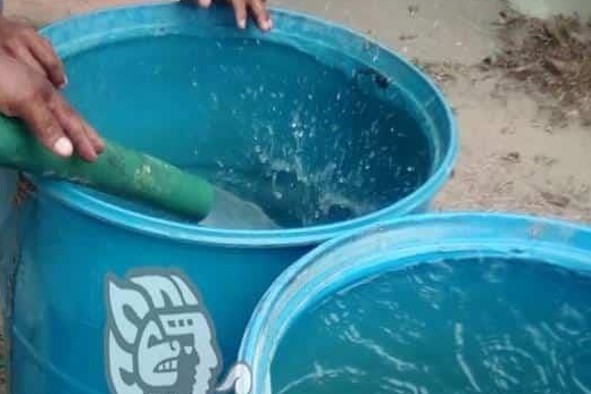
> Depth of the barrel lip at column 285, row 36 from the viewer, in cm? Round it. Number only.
255
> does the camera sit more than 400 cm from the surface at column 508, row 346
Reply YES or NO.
NO
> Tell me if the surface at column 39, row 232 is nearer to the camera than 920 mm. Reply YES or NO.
NO
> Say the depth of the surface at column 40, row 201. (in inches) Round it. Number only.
88
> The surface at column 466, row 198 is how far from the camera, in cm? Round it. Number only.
359
